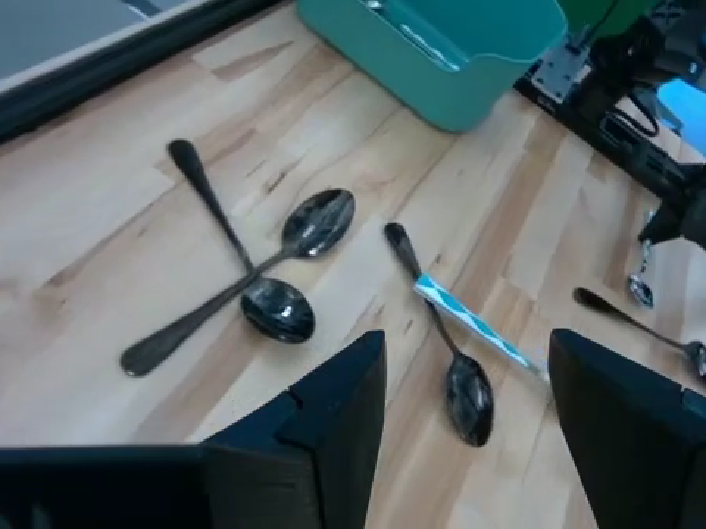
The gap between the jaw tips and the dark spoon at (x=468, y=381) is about 270 millimeters.
